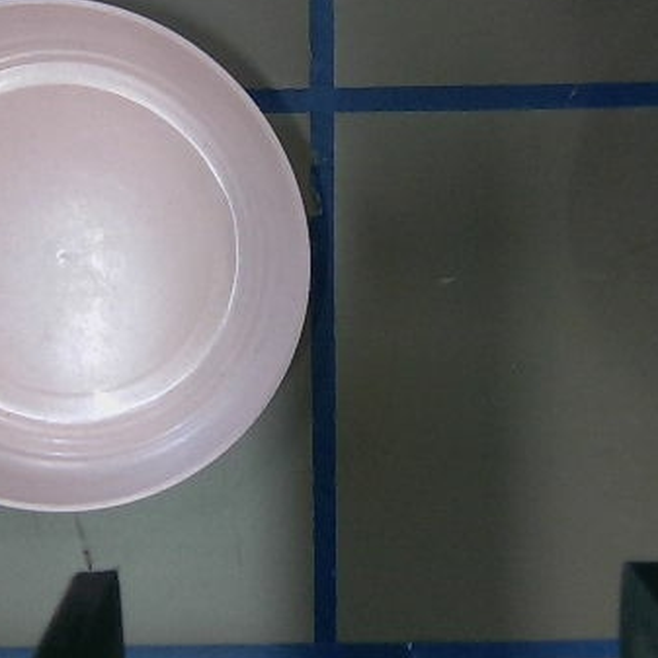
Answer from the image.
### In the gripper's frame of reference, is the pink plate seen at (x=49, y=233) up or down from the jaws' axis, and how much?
up by 1.9 in

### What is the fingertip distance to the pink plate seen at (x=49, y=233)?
9.9 in

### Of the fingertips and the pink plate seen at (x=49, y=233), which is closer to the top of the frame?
the pink plate seen at (x=49, y=233)

